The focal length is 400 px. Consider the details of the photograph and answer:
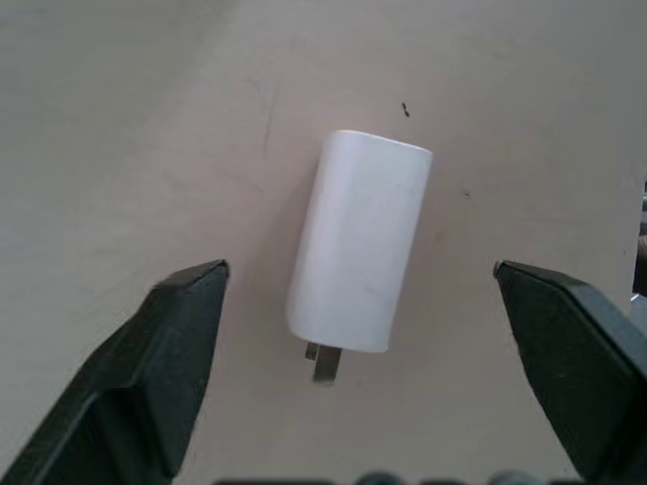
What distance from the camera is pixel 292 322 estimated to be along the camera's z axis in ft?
0.40

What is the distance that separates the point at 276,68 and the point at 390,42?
0.121ft

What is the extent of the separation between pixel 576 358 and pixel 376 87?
9.2cm

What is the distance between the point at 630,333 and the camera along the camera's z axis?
6.4cm

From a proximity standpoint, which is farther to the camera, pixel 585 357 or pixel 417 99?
pixel 417 99

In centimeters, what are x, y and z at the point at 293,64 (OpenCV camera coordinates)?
(-0.9, -5.3, 11.7)

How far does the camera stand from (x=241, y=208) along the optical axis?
0.12 meters

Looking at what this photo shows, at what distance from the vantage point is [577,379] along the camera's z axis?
70 millimetres

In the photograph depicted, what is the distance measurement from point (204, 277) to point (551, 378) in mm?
74

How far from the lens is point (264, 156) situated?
120 mm

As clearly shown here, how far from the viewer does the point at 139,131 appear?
4.35 inches

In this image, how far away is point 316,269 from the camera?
11.6 cm

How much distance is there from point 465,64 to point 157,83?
0.10 meters

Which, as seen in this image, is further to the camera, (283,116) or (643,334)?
(283,116)

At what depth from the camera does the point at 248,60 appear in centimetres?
11.4

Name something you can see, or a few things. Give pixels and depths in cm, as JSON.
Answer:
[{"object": "white charger", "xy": [361, 256], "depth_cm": 11.2}]

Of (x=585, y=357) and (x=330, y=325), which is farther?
(x=330, y=325)

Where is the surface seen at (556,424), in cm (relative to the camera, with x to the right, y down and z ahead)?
(4.5, 3.5, 7.6)
